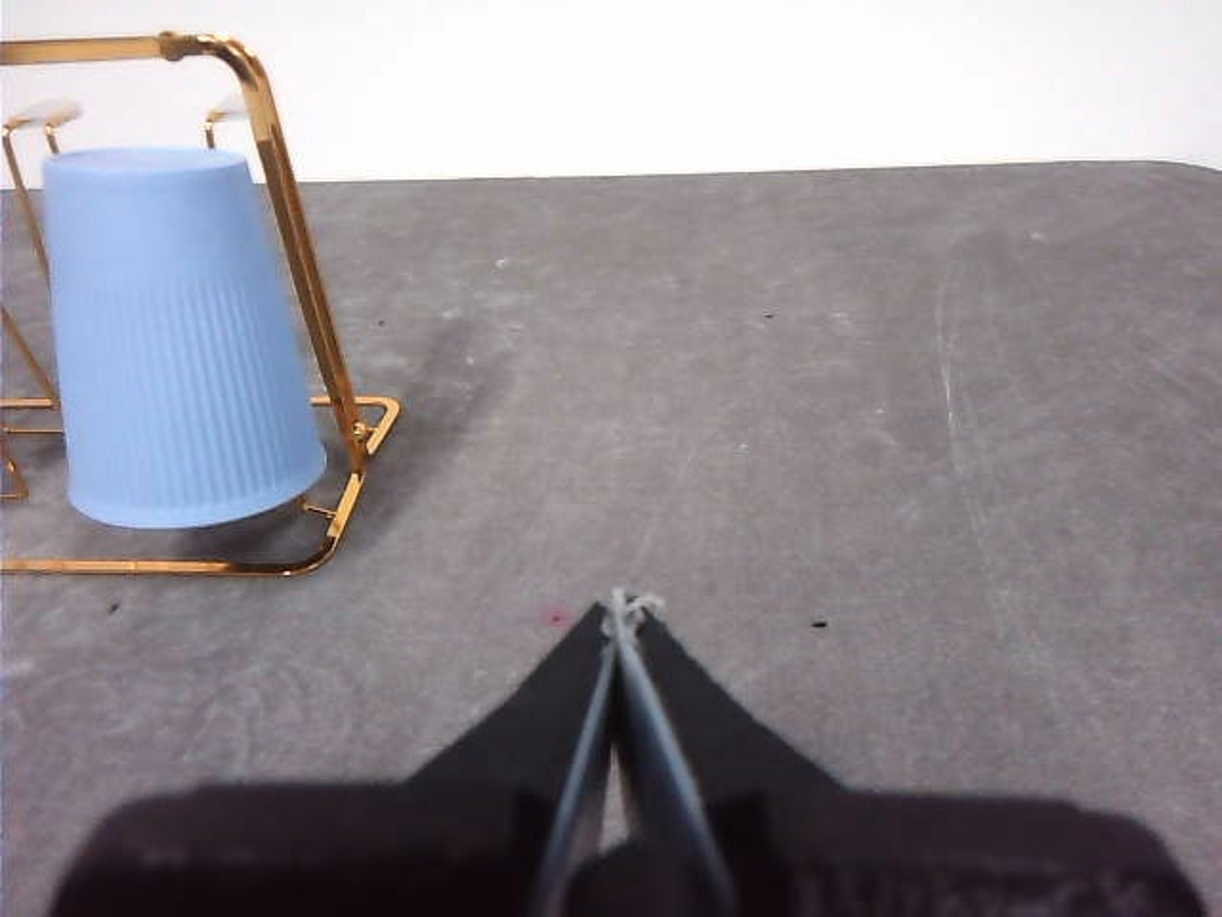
Question: How long is the pale blue cup, measured along its longest visible side? Report lengths in inches.
Answer: 4.4 in.

Question: Give me the depth of the pale blue cup. Report lengths in inches.
Answer: 10.4 in.

